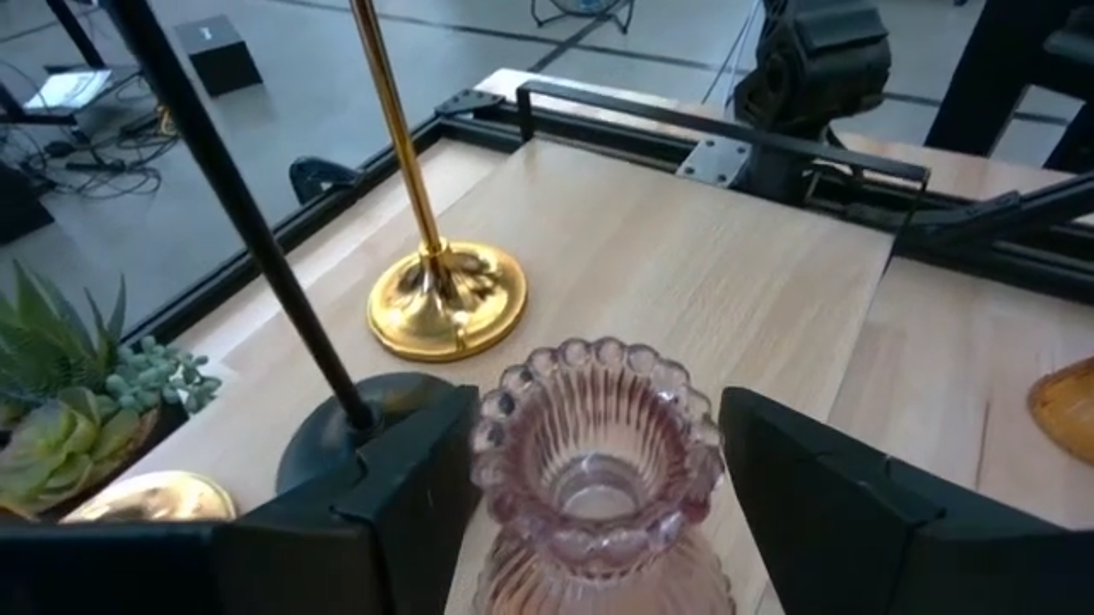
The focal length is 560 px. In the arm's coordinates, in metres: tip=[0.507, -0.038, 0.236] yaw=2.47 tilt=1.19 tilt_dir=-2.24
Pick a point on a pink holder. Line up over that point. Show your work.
Pink holder: at (595, 462)
Where the gripper would land: (603, 409)
Error right in the image ≈ -0.002 m
Error up in the image ≈ -0.008 m
Image right, in the arm's axes = (cos(yaw), sin(yaw)) = (cos(2.47), sin(2.47)) = (-0.783, 0.622)
Image up, in the arm's axes = (-sin(yaw), cos(yaw)) = (-0.622, -0.783)
Move = error right × image right + error up × image up = -0.002 × (-0.783, 0.622) + (-0.008) × (-0.622, -0.783) = (0.007, 0.005) m
Goal = tip + move = (0.507, -0.038) + (0.007, 0.005) = (0.514, -0.033) m
Length of the move = √(0.007² + 0.005²) = 0.009 m
Already lined up (within 0.02 m)? 0.009 < 0.02, so yes
